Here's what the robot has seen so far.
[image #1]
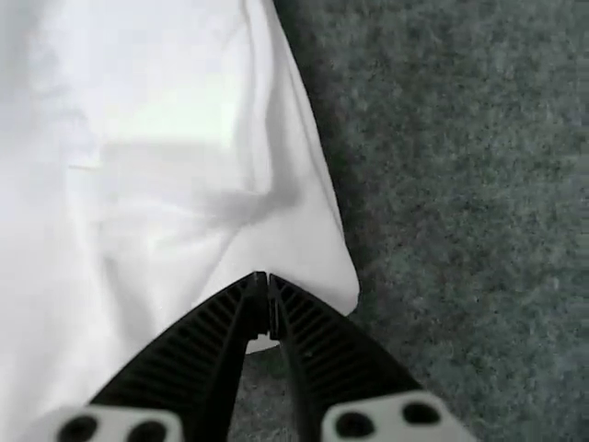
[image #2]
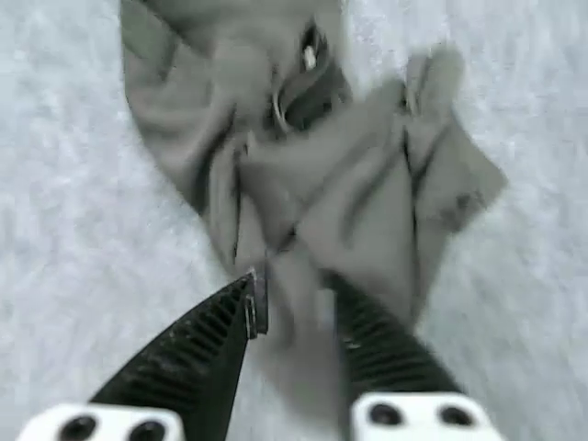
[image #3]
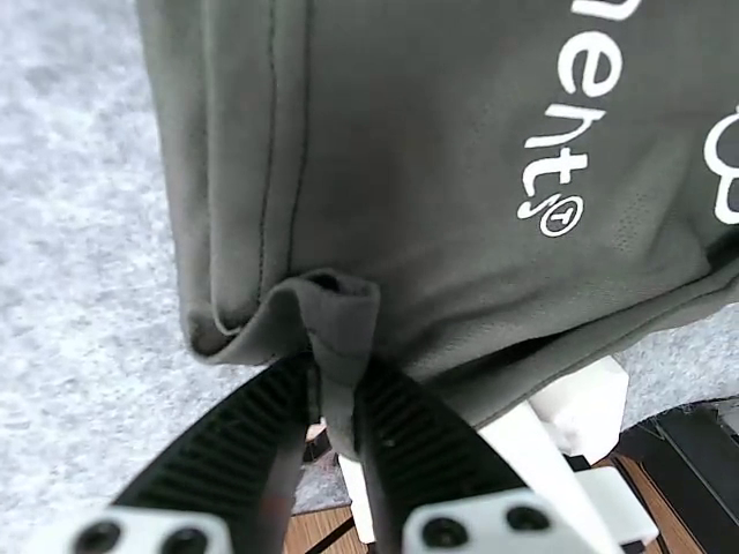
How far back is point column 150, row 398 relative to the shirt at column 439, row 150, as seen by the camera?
2.4 cm.
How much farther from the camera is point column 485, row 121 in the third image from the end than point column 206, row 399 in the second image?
8.6 cm.
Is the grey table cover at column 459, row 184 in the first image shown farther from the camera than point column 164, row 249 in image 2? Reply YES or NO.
NO.
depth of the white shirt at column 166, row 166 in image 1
14.5 cm.
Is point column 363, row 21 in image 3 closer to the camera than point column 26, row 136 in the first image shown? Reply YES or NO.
YES.
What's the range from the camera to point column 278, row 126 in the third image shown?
9.6 cm.
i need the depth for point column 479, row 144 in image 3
11.2 cm.
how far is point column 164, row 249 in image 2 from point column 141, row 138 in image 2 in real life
5.4 cm.
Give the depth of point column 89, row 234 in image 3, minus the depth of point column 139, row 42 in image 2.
-8.9 cm.
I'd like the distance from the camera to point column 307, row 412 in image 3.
11.6 cm.
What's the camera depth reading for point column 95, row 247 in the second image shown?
20.3 cm.
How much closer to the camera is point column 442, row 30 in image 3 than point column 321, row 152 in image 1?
5.5 cm.
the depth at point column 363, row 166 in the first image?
16.5 cm.
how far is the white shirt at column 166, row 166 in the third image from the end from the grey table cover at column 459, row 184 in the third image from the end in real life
11.5 cm.
